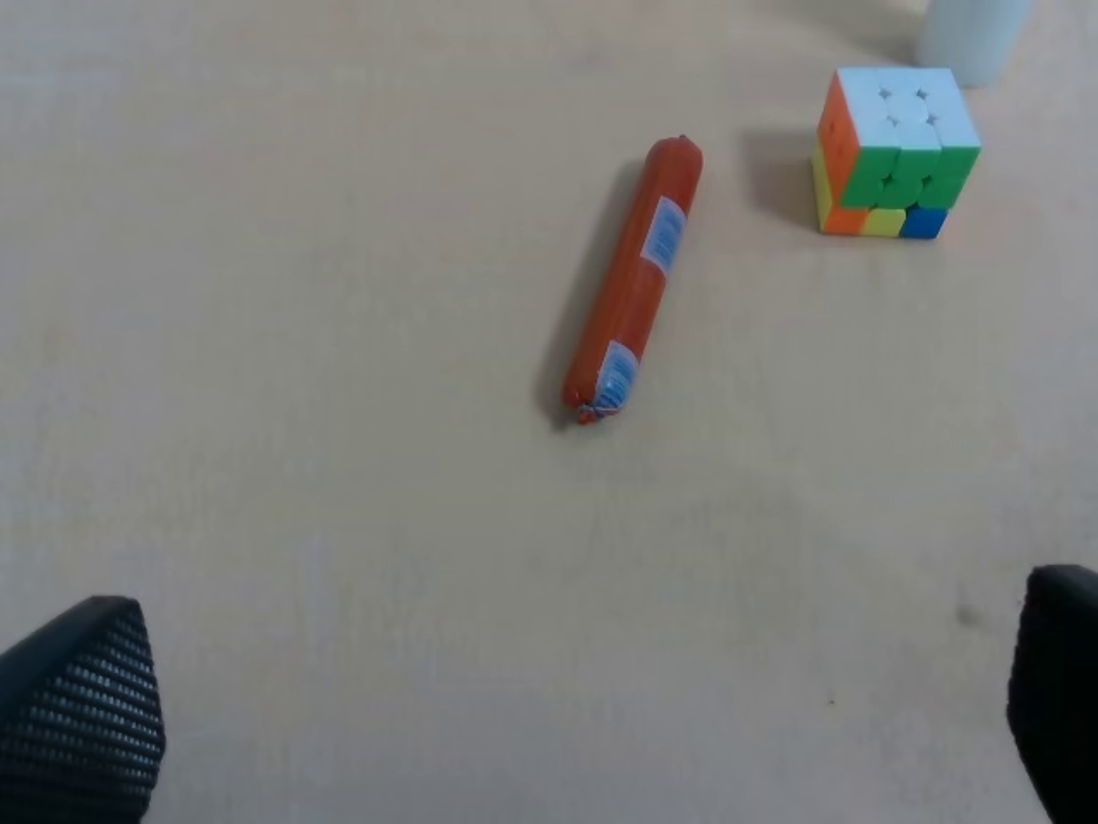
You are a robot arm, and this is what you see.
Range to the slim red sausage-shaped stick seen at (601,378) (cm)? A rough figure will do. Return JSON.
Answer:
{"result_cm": 42}
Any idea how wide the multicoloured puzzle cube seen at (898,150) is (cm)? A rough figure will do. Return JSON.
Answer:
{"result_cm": 7}
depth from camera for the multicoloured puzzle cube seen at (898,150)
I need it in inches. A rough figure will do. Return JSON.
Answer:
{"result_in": 18}
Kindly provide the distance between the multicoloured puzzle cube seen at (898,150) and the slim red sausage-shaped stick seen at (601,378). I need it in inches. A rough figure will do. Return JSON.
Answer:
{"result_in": 7}
